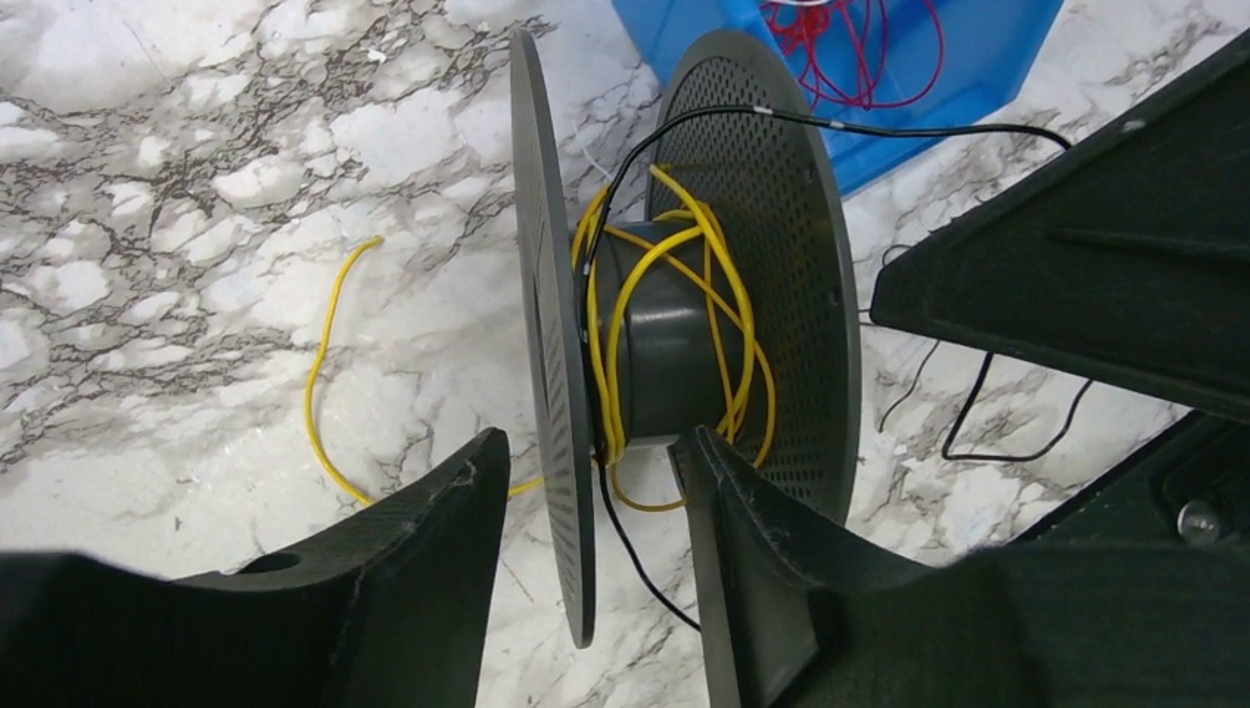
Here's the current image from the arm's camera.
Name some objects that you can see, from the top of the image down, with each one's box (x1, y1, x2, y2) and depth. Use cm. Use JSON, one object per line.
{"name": "blue plastic bin", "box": [613, 0, 1063, 193], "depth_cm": 30.2}
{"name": "gray cable spool", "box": [511, 31, 861, 648], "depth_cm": 16.7}

